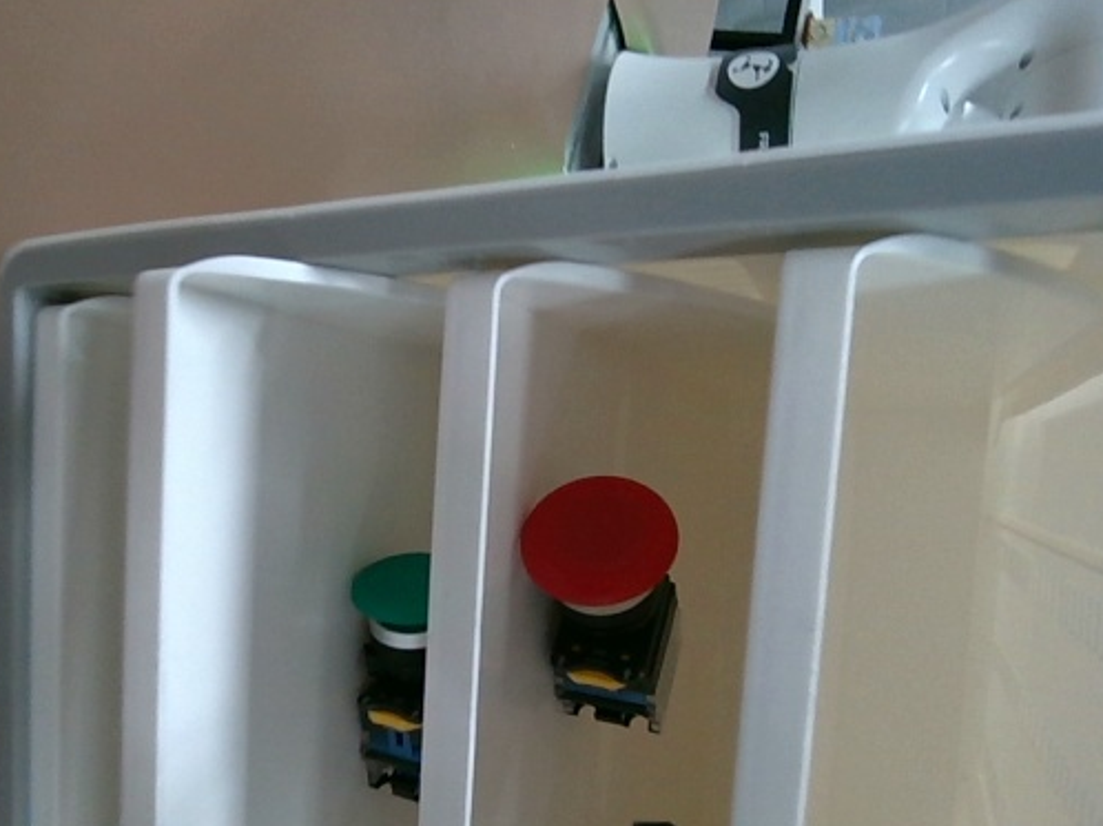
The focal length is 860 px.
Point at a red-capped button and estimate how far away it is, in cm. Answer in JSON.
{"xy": [599, 543], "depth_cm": 20.8}
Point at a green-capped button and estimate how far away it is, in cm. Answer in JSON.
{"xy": [393, 587], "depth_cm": 26.4}
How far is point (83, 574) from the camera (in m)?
0.241
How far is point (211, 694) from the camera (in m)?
0.213
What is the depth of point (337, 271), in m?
0.200
